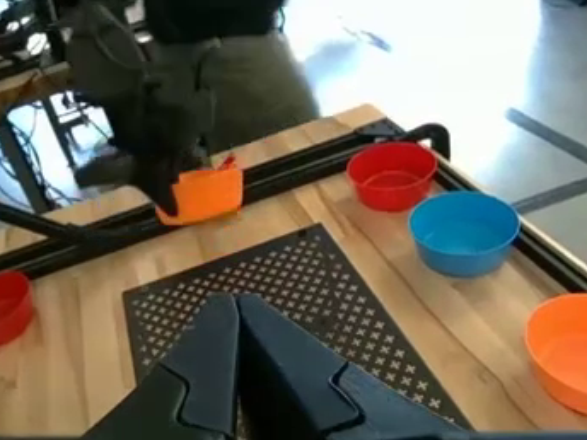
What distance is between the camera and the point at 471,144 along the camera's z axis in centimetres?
249.6

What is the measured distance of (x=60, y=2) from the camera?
0.48 m

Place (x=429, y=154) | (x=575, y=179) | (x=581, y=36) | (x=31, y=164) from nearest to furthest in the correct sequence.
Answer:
(x=429, y=154) → (x=31, y=164) → (x=575, y=179) → (x=581, y=36)

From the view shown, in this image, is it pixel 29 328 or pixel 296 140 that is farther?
pixel 296 140

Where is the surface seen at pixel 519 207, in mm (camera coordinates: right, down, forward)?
(771, -43, 2106)

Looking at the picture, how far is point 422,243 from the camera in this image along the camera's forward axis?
2.247 feet

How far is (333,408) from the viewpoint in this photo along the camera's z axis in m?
0.07

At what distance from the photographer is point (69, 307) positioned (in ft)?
2.44

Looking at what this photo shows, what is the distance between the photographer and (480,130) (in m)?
2.58

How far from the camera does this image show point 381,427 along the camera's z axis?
0.06 metres

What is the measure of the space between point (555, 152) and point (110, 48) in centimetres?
221.7

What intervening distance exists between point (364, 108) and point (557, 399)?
647 millimetres

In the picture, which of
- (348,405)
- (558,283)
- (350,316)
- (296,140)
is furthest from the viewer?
(296,140)

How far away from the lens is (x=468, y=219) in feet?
2.41

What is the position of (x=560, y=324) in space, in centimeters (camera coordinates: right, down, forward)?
(25.2, 10.1, 58.4)

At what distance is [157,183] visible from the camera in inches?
21.91

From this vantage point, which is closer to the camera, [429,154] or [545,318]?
[545,318]

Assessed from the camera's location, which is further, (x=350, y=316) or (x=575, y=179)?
(x=575, y=179)

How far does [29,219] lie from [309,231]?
43.5 centimetres

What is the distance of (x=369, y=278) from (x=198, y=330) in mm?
631

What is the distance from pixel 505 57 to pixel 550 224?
142.9 cm

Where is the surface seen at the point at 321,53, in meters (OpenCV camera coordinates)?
(0.165, -1.068, 3.686)

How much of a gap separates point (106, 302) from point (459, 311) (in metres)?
0.45
